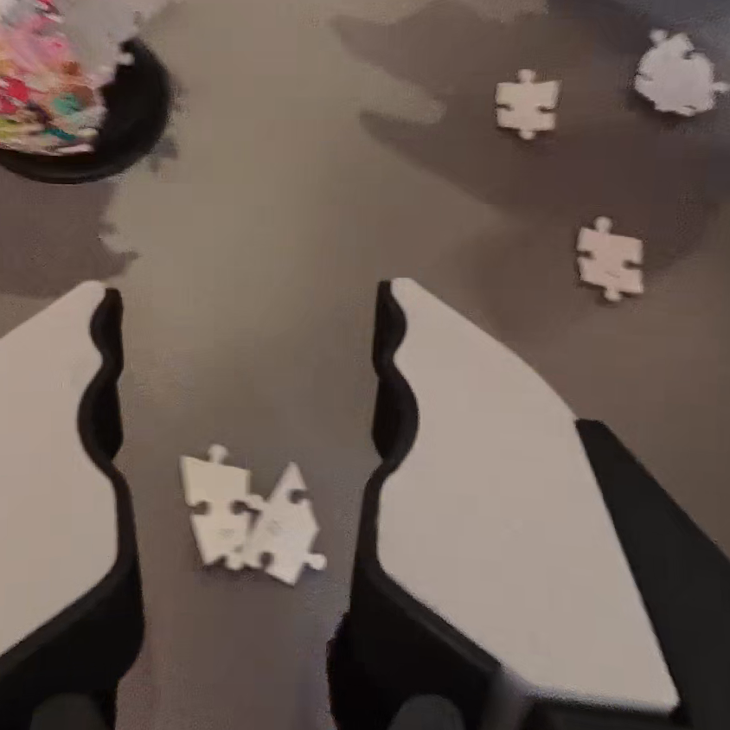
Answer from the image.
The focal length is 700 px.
Depth of the spot at pixel (389, 313) from the viewer?
a) 121 millimetres
b) 222 millimetres
-> a
What's nearer the camera in this picture, the spot at pixel (105, 17) or the spot at pixel (669, 44)?
a) the spot at pixel (105, 17)
b) the spot at pixel (669, 44)
-> a
Looking at this photo, what's the depth of the spot at pixel (518, 117)?
a) 166 millimetres
b) 80 millimetres
c) 345 millimetres
d) 718 millimetres
-> c
distance camera the spot at pixel (220, 406)
a) 271 millimetres
b) 153 millimetres
c) 49 millimetres
d) 87 millimetres
-> a
Tell me the distance from the viewpoint to the spot at pixel (24, 12).
a) 384 millimetres
b) 186 millimetres
-> b
How far is the spot at pixel (669, 44) from the spot at pixel (126, 27)?
a) 398 millimetres
b) 273 millimetres
c) 847 millimetres
d) 581 millimetres
-> b
distance from camera to the spot at pixel (126, 27)?
a) 405 millimetres
b) 258 millimetres
c) 636 millimetres
-> b
